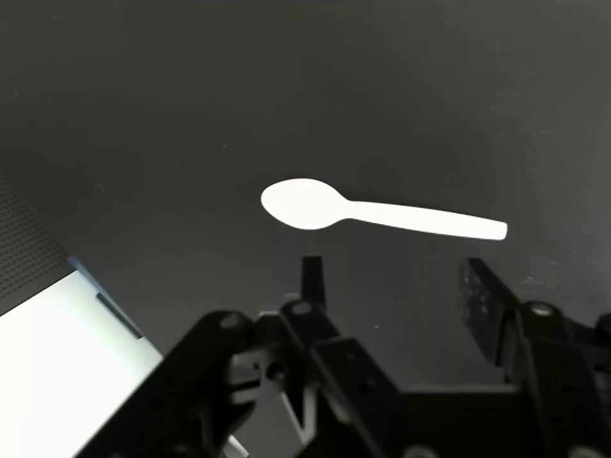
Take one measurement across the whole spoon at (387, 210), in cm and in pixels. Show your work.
Physical size ≈ 14.3 cm
Edges: (260, 200), (486, 218)
Size in the image = √((486 − 260)² + (218 − 200)²) = 227 px
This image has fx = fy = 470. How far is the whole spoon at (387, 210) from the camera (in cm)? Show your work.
Depth = focal length × physical size / size in the image = 470 × 14.3 / 227 = 29.6 cm
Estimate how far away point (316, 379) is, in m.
0.097
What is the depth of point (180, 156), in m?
0.324
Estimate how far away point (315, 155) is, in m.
0.288
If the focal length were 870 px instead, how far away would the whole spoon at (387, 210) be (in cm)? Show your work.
Depth = focal length × physical size / size in the image = 870 × 14.3 / 227 = 54.8 cm
